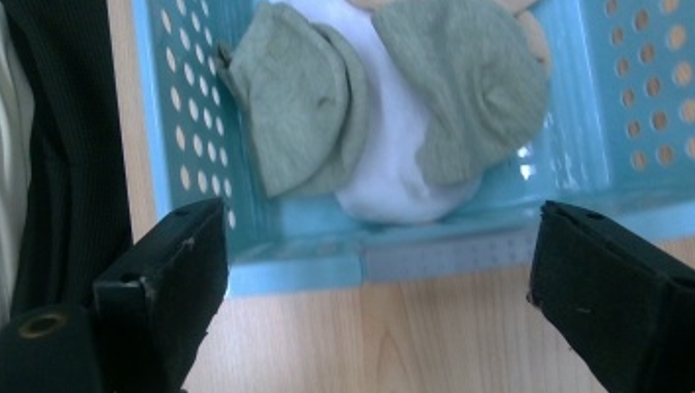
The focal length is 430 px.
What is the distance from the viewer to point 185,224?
3.25 inches

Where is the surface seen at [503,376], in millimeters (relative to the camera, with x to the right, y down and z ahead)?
(80, 92, 218)

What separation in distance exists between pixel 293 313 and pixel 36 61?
20.7 cm

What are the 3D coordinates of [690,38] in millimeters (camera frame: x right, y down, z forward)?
(133, -61, 169)

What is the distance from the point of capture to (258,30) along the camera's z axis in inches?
7.41

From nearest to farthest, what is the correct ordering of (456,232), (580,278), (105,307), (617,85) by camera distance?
(105,307)
(580,278)
(456,232)
(617,85)

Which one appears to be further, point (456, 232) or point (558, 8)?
point (558, 8)

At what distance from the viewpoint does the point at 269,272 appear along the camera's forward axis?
0.140 metres

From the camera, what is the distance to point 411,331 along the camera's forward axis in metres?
0.219

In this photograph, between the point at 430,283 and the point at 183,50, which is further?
the point at 430,283

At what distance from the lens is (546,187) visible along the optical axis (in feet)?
0.731

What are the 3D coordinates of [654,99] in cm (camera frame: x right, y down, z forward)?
(13.4, -4.2, 18.9)

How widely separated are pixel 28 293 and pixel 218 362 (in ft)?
0.431

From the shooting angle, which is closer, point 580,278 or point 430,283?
point 580,278

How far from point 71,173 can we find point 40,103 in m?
0.048

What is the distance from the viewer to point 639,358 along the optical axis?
0.226 ft

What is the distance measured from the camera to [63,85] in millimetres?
243

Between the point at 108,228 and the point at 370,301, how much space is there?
16.7cm

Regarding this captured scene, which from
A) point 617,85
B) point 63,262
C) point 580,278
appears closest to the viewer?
point 580,278

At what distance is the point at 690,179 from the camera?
17.5 cm

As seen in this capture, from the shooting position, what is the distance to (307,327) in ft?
0.720

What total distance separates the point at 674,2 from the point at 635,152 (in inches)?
2.50

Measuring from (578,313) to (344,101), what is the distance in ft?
0.400
